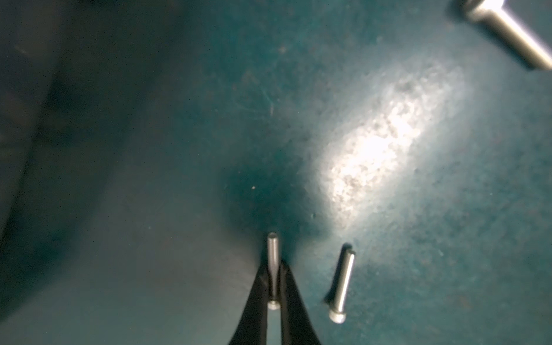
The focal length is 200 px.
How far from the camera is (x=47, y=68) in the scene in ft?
0.21

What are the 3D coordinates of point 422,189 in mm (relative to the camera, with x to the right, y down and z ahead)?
(60, 6, 81)

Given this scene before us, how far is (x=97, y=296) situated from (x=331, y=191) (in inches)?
5.15

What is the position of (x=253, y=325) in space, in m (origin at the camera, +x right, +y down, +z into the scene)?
(-0.007, 0.046, 0.065)

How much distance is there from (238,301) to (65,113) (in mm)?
107

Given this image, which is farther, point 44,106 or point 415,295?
point 415,295

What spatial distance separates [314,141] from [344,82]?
0.02 m

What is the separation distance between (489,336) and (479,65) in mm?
132

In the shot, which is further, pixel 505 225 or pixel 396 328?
pixel 396 328

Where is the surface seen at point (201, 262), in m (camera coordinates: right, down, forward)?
(-0.036, 0.040, 0.095)

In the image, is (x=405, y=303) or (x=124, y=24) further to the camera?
(x=405, y=303)

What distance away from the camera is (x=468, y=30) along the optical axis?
0.06m

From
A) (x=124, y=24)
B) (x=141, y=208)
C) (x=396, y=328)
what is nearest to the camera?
(x=124, y=24)

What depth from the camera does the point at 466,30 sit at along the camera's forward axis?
0.205ft

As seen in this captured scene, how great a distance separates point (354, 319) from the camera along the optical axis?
0.11 m

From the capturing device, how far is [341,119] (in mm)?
72

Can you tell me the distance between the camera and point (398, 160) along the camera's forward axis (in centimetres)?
7.7

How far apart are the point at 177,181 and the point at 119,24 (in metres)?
0.05

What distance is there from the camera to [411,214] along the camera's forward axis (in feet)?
0.28

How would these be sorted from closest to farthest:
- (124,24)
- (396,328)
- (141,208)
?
1. (124,24)
2. (141,208)
3. (396,328)

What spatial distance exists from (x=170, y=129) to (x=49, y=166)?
5.6cm

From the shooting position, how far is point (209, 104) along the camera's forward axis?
0.07 m

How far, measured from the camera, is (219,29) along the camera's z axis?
6.3 cm
